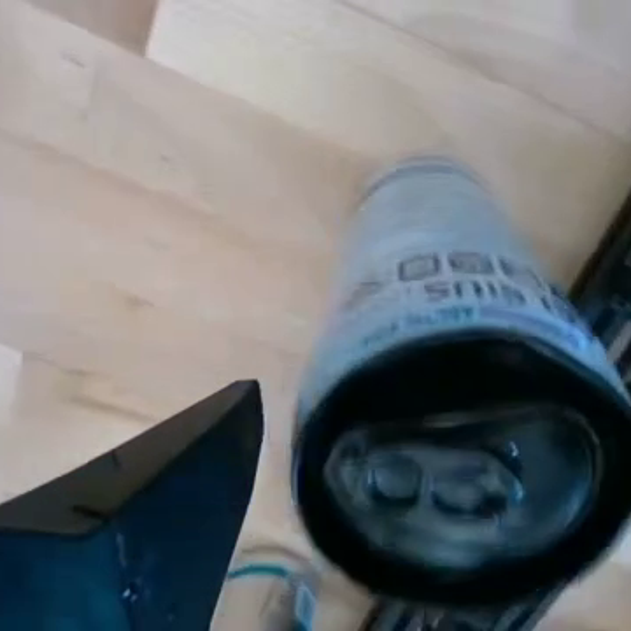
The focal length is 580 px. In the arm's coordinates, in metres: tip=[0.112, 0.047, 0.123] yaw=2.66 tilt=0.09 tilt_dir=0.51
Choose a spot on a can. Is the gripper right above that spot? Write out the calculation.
Can: at (468, 467)
Where the gripper would land: (452, 413)
Gap right in the image ≈ 0.001 m
Gap up in the image ≈ 0.006 m (measured parallel to the ground, though from here the point appears below the landing spot)
Image right, in the arm's axes = (cos(yaw), sin(yaw)) = (cos(2.66), sin(2.66)) = (-0.886, 0.463)
Image up, in the arm's axes = (-sin(yaw), cos(yaw)) = (-0.463, -0.886)
Move = gap right × image right + gap up × image up = 0.001 × (-0.886, 0.463) + 0.006 × (-0.463, -0.886) = (-0.004, -0.005) m
Target = tip + move = (0.112, 0.047) + (-0.004, -0.005) = (0.108, 0.042) m
Distance to move = √((-0.004)² + (-0.005)²) = 0.006 m
Lined up (within 0.02 m)? 0.006 < 0.02, so yes
